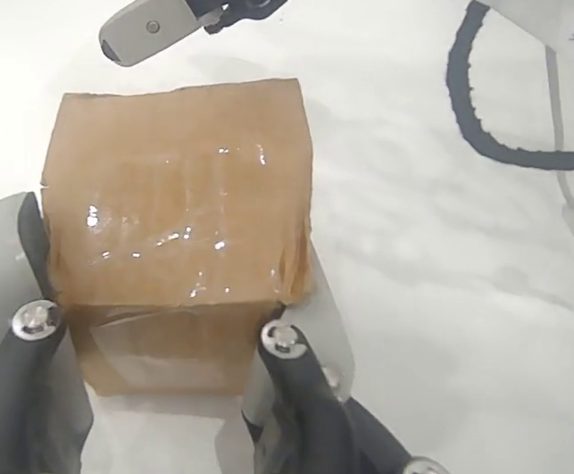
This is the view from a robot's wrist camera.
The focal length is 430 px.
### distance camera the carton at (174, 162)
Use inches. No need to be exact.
About 5 inches.

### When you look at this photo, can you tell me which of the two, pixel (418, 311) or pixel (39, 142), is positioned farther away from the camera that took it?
Pixel (39, 142).

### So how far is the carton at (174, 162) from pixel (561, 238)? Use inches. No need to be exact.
About 8 inches.

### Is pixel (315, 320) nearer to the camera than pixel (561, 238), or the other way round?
Pixel (315, 320).

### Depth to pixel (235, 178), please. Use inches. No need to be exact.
About 5 inches.

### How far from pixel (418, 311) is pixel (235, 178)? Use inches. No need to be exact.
About 5 inches.

